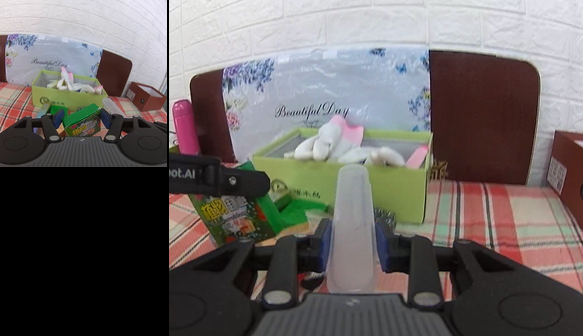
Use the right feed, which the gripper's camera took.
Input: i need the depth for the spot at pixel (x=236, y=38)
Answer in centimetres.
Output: 49.4 centimetres
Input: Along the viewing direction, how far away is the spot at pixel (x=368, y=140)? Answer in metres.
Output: 0.483 metres
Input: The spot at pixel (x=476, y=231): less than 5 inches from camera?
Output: No
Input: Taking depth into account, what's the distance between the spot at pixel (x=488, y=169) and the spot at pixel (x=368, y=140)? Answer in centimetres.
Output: 23.8 centimetres
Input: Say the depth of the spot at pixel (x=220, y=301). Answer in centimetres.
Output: 4.8 centimetres
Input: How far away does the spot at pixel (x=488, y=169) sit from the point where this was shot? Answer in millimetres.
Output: 459 millimetres
